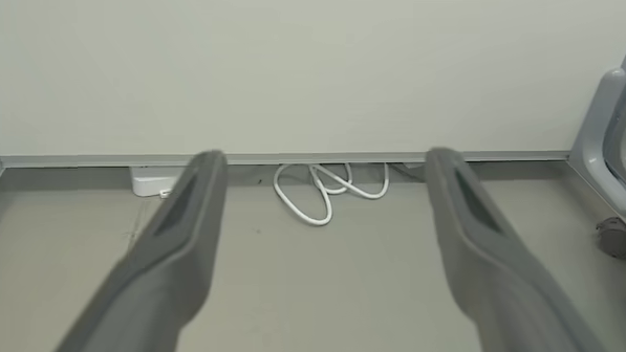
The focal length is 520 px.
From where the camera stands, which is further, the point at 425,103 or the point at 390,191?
the point at 390,191

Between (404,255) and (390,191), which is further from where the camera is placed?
(390,191)

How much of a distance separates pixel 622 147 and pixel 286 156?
0.593 m

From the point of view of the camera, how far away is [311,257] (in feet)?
2.491

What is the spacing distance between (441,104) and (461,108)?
3.6cm

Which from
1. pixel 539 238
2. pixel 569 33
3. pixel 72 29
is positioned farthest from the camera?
pixel 539 238

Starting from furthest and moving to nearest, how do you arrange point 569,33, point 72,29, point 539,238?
point 539,238, point 569,33, point 72,29

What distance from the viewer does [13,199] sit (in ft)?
2.651

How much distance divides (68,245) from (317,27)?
460 millimetres

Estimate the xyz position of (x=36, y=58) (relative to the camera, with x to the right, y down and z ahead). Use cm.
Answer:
(-35.9, -15.4, 67.3)

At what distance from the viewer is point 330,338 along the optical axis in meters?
0.657

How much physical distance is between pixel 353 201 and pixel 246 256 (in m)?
0.207

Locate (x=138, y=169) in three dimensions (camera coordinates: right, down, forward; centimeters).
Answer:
(-27.0, -1.2, 82.3)

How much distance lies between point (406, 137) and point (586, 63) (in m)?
0.308

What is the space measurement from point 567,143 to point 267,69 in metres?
0.543

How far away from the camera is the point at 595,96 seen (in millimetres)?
811

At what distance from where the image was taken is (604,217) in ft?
2.853

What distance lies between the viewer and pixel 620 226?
783 mm

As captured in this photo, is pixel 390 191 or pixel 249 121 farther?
pixel 390 191

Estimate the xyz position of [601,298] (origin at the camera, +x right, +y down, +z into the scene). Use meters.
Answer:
(0.420, 0.178, 0.731)

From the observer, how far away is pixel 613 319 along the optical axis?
0.702m

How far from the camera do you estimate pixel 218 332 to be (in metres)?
0.651

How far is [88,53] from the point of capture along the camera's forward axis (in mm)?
678
